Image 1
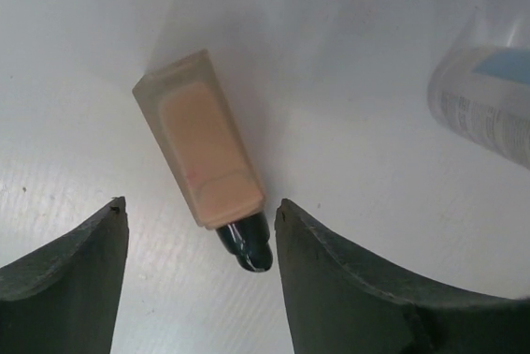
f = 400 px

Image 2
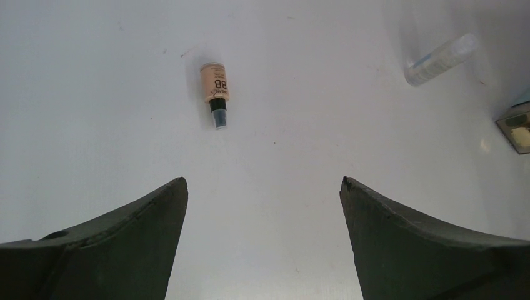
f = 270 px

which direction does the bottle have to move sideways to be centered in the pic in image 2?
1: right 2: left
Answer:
2
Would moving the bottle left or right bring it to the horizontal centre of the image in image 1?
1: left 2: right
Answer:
2
